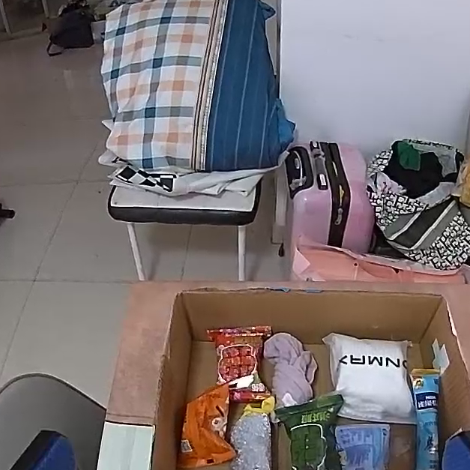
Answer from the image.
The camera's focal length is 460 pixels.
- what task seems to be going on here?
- it looks like packaged items are being packed into or picked out of a cardboard box.
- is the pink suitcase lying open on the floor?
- no, it's standing upright and closed.
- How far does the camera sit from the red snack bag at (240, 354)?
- ~22.6 inches
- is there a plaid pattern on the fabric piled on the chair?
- yes, there is
